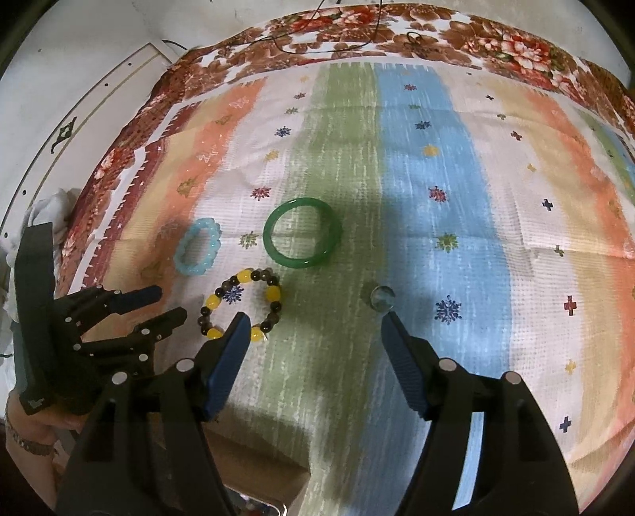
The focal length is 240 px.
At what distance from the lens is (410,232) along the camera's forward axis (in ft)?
0.675

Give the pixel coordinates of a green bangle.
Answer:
(303,232)

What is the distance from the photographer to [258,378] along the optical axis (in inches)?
7.09

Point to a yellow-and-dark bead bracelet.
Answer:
(241, 304)

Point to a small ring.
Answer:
[382, 297]

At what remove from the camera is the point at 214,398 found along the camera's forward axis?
63 millimetres

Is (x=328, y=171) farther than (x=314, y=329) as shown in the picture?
Yes

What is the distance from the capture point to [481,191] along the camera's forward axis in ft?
0.669

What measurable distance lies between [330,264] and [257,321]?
0.081m

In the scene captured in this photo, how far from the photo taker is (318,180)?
0.254m

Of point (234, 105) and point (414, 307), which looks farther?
point (234, 105)

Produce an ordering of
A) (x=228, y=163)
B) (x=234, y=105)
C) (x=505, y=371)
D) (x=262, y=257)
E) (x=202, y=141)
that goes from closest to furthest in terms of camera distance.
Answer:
(x=505, y=371), (x=262, y=257), (x=228, y=163), (x=202, y=141), (x=234, y=105)

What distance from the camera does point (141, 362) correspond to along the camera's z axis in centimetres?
12.0

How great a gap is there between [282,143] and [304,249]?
0.164 m

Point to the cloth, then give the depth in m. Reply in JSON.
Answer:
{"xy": [437, 179], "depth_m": 0.222}

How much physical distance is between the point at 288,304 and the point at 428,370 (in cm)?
14.6

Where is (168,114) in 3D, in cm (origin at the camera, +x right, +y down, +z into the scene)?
(-40.1, -38.1, 48.1)

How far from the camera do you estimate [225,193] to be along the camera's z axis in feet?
0.911

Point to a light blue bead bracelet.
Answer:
(199,246)

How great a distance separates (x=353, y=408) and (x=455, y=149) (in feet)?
0.935

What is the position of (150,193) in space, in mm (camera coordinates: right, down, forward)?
(-286, -109, 336)

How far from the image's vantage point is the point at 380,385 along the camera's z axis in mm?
159
